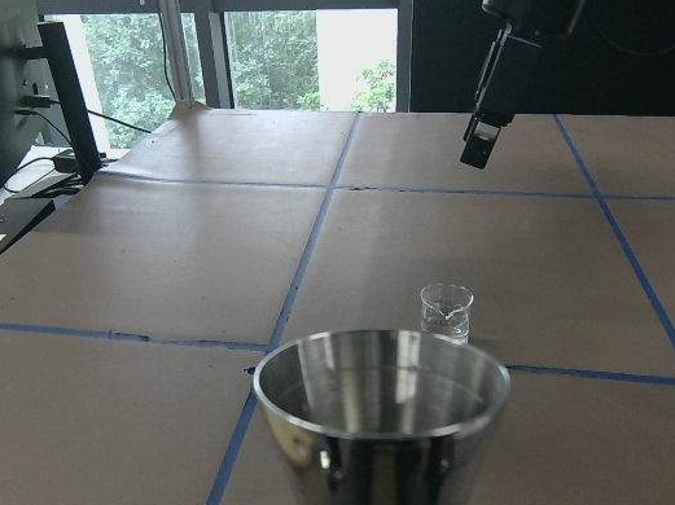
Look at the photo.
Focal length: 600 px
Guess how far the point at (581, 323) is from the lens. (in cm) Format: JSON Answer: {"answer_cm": 63.2}
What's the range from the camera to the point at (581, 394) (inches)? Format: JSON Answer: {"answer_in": 21.3}
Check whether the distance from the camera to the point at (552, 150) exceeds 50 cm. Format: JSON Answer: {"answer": true}
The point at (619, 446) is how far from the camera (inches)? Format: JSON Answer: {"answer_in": 19.2}
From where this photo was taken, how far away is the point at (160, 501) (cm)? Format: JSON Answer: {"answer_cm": 45.0}
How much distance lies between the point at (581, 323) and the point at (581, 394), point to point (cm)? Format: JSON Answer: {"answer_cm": 11.2}
